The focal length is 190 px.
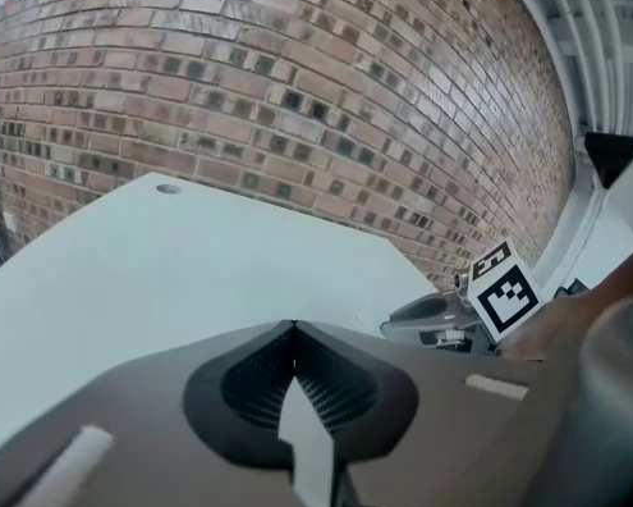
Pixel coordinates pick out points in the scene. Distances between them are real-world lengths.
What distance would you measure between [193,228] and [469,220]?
113.2 cm

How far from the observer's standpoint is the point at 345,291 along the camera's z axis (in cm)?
33.1

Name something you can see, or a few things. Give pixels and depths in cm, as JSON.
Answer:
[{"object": "brick wall", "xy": [266, 65], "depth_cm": 32.1}]

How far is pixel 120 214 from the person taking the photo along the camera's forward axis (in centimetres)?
21.2

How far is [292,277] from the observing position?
0.981 ft

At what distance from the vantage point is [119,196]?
239mm

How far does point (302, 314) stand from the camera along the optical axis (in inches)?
9.66

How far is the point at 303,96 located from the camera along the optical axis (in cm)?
38.8

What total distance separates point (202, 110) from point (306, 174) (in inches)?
12.74

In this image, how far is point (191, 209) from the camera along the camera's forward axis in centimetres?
32.1

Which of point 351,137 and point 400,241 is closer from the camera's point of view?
point 351,137

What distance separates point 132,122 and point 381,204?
79.1 centimetres

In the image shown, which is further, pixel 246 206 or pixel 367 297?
pixel 246 206

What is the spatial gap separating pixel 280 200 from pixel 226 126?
25.1 centimetres

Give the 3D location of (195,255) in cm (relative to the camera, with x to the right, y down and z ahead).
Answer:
(-16.7, 0.7, 23.6)

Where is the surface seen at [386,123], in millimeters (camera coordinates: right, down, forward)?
(219, -373, 483)

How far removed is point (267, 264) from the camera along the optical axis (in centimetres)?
29.7

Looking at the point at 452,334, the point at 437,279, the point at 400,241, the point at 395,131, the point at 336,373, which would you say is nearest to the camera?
the point at 336,373
